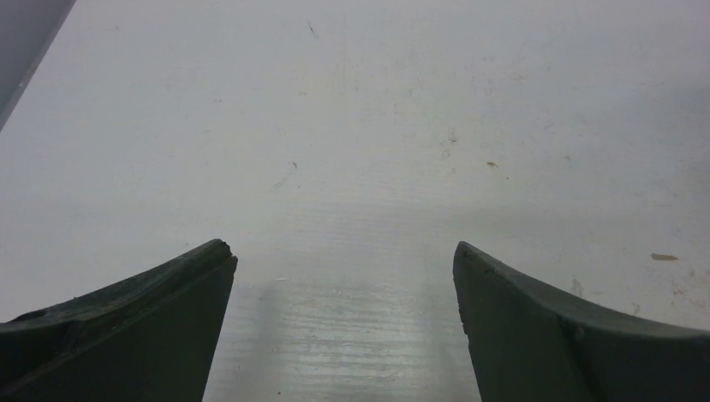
distance camera to point 310,291 ... 7.3 in
distance camera to point 162,224 ... 8.0 in
distance camera to point 220,85 ... 10.0 in
distance camera to point 290,256 ... 7.7 in
distance camera to point 491,329 ... 4.4 in
distance camera to point 119,233 ... 7.9 in
spatial distance point 220,85 to point 491,329 ... 9.0 in
depth at point 91,172 ... 8.7 in
